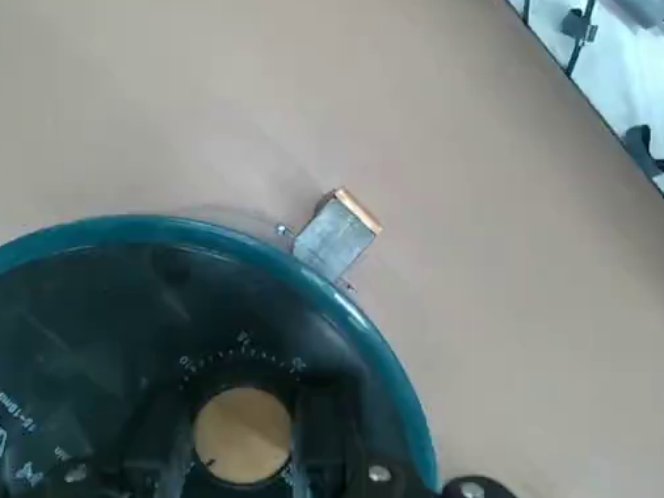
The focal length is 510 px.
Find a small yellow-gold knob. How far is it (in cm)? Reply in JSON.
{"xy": [242, 435], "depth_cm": 15.3}
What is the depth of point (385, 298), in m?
0.43
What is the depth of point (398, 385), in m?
0.17
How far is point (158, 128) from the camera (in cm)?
42.1
